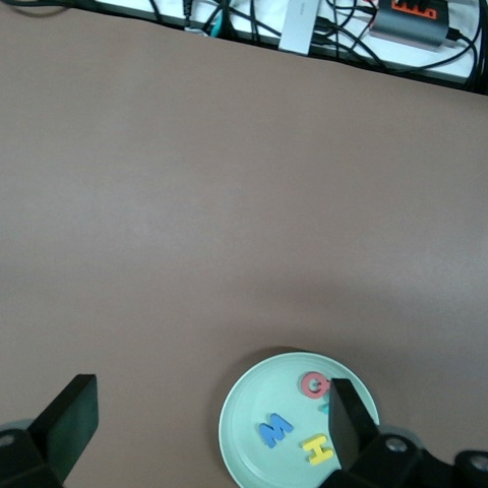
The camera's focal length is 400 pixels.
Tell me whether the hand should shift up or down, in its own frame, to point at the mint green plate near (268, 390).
Down.
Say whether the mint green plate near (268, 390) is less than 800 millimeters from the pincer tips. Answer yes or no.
Yes.
